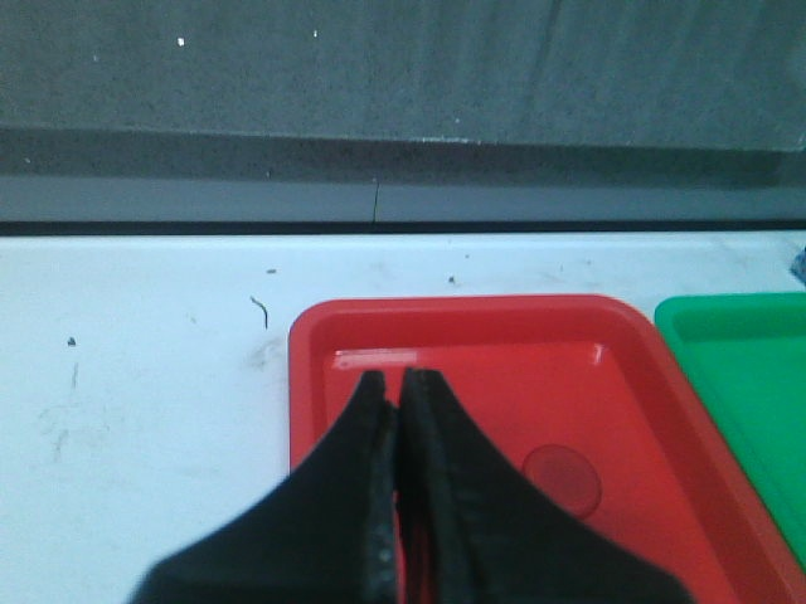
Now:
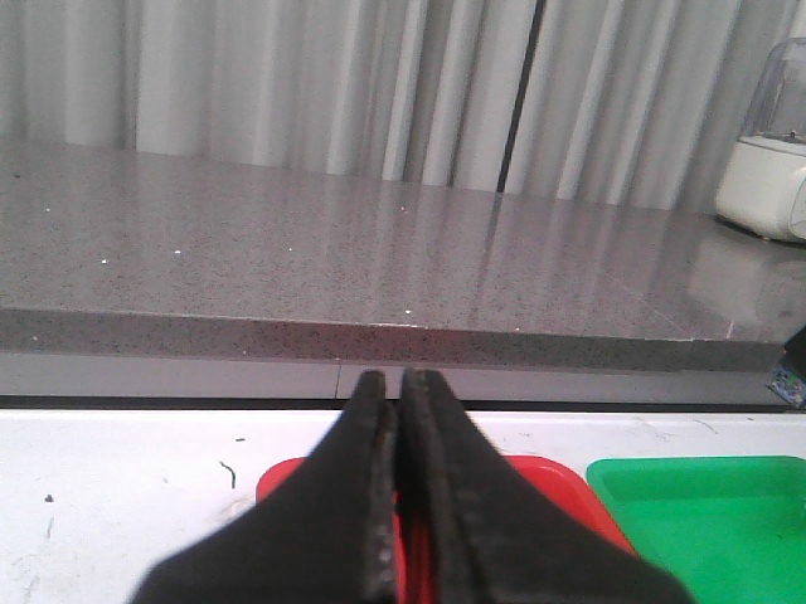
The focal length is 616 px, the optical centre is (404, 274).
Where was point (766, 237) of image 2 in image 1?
out of view
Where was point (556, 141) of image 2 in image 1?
out of view
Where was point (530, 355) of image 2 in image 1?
[602, 171]
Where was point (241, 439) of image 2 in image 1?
[272, 271]
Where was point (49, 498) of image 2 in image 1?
[72, 342]
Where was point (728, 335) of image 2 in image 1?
out of view
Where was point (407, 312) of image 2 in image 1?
[456, 121]
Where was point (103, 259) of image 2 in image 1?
[94, 56]
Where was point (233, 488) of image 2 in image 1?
[266, 329]
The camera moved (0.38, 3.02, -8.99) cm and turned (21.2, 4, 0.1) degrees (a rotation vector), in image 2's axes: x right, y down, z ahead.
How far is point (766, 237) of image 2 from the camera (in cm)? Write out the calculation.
Match in image 1: out of view, so can't triangulate
Depth by eye ≈ 119.4 cm
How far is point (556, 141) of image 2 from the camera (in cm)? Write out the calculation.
Match in image 1: out of view, so can't triangulate
Depth by eye ≈ 129.8 cm
